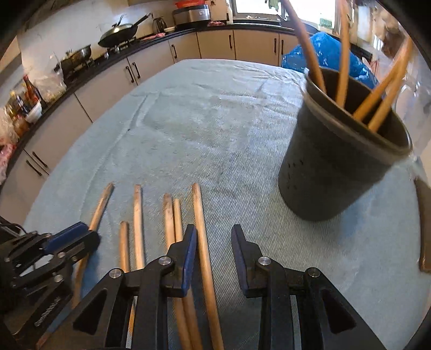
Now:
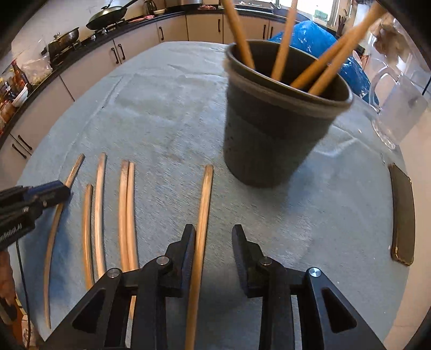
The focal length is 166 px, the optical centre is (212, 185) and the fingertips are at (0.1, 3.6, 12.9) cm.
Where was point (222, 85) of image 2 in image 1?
[261, 108]
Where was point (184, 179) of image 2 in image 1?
[241, 218]
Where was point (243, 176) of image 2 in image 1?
[301, 211]
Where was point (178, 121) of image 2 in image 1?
[224, 149]
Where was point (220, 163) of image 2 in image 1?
[277, 198]
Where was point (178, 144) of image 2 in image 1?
[228, 177]
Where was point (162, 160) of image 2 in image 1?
[213, 196]
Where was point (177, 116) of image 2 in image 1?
[220, 143]
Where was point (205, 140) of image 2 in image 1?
[258, 172]
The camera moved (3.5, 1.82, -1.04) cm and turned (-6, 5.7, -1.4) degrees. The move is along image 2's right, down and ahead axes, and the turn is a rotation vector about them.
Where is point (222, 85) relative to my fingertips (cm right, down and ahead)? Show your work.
Match in image 1: (261, 108)
Lens distortion: too large to triangulate
Estimated depth ≈ 21.0 cm
Right of the camera ≈ 1.4 cm
Down from the camera ≈ -14.7 cm
Offset = (right, down, depth) - fingertips = (1.4, -14.7, 21.0) - (0.1, 3.6, 12.9) = (1.3, -18.3, 8.1) cm
Between the fingers? no
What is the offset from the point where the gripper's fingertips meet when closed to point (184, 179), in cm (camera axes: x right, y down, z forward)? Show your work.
Match in image 1: (241, 218)
Lens distortion: small
Without the rotation = (241, 218) rotated by (6, -5.7, 1.4) degrees = (223, 200)
Shift in x = 223 - 184 = 39 px
Pixels from centre = 223 - 212 = 11 px
Depth = (focal length · move right - pixels from centre · move ahead) / shift = (166 · 3.5 - 11 · (-1.04)) / 39 = (581 - (-11.44)) / 39 = 592.44 / 39 = 15.2 cm
Right of the camera = (x - centre x) · depth / focal length = (184 - 212) · 15.2 / 166 = -2.6 cm
Down from the camera = (y - centre y) · depth / focal length = (179 - 185) · 15.2 / 166 = -0.5 cm
Offset = (right, down, depth) - fingertips = (-2.6, -0.5, 15.2) - (0.1, 3.6, 12.9) = (-2.7, -4.1, 2.3) cm
Between the fingers? no
